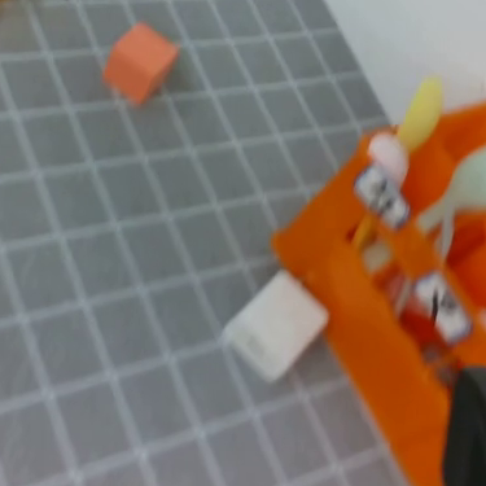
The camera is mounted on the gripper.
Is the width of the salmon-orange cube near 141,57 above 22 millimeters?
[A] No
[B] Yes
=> B
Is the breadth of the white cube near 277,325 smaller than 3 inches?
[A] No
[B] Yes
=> B
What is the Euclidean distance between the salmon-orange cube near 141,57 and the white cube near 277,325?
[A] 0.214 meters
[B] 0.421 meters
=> A
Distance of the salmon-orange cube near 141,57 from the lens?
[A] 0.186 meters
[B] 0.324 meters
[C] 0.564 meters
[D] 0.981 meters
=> C
